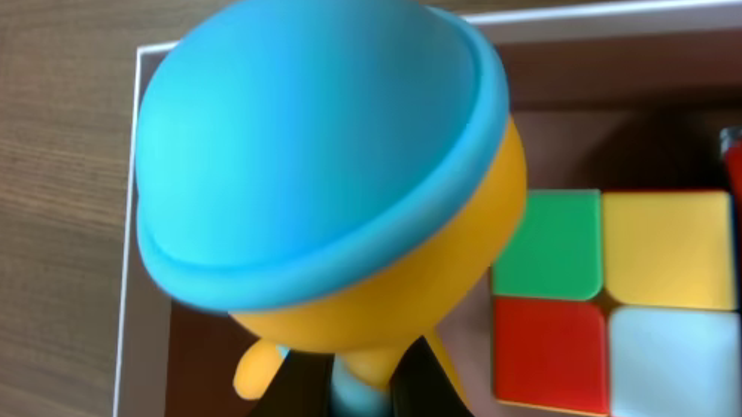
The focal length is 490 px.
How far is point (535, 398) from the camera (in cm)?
11.4
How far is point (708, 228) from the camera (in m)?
0.11
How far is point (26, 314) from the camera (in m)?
0.24
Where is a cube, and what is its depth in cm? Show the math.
Pixel: (666, 228)
Edge pixels: (668, 193), (670, 306)
Apparent span = sqrt((670 - 668)^2 + (306 - 193)^2) = 113 px
Real span: about 2.5 cm
Depth = focal length * real span / apparent span = 490 * 2.5 / 113 = 10.8 cm
